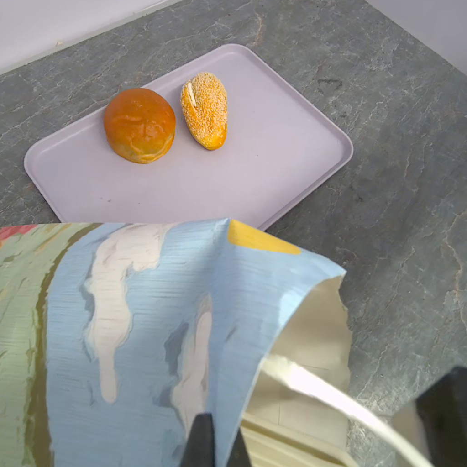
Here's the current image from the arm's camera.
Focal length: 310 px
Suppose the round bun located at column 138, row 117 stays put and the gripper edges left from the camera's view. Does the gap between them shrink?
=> yes
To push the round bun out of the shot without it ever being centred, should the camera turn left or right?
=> right
